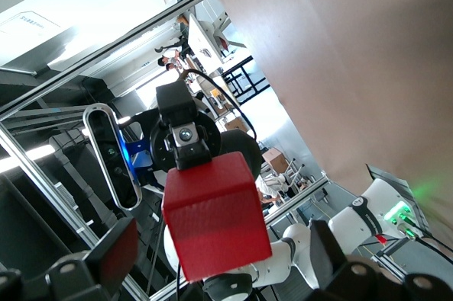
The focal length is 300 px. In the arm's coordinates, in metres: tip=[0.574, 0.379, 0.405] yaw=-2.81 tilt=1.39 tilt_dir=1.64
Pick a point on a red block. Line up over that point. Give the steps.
Red block: at (212, 215)
Going straight down, the gripper lands: right of the image
Offset right in the image ~ -0.010 m
Offset up in the image ~ -0.009 m
Image right, in the arm's axes = (cos(yaw), sin(yaw)) = (cos(-2.81), sin(-2.81)) = (-0.946, -0.326)
Image up, in the arm's axes = (-sin(yaw), cos(yaw)) = (0.326, -0.946)
Move = offset right * image right + offset up * image up = -0.010 * (-0.946, -0.326) + (-0.009) * (0.326, -0.946) = (0.007, 0.012) m
Target = tip + move = (0.574, 0.379) + (0.007, 0.012) = (0.581, 0.391) m
Length of the move = sqrt(0.007**2 + 0.012**2) = 0.014 m
Lined up already (within 0.02 m)? 0.014 < 0.02, so yes
